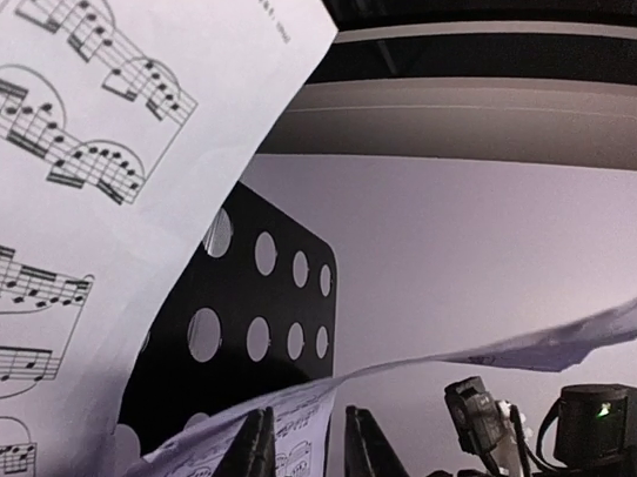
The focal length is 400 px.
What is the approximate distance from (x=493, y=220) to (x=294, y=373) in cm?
45.7

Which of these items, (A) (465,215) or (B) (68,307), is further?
(A) (465,215)

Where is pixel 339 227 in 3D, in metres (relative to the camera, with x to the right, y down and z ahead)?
(0.035, -0.019, 0.676)

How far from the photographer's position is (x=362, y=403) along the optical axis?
570 mm

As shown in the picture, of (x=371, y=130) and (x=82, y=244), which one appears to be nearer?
(x=82, y=244)

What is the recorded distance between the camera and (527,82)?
1.916m

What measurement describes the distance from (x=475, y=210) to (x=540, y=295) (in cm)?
16.4

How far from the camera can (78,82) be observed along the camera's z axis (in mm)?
57

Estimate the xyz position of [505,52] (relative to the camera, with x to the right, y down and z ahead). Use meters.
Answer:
(1.040, -1.013, 1.878)

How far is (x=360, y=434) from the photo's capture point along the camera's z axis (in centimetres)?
8.0

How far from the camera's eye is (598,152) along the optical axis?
2142 mm

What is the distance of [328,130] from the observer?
2996mm

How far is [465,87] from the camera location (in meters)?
2.097

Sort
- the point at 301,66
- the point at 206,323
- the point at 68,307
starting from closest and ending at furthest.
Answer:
the point at 68,307 < the point at 301,66 < the point at 206,323

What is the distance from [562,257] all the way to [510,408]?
36.3 cm

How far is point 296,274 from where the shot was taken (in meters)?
0.232

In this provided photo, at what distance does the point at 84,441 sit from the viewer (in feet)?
0.293

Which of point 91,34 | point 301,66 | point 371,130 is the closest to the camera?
point 91,34

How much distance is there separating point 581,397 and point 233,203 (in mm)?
275

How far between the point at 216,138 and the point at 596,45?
231.0cm

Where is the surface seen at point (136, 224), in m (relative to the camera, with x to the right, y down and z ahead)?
(-0.041, -0.003, 0.084)

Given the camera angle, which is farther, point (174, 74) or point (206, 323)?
point (206, 323)

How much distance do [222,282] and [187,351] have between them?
0.035 m
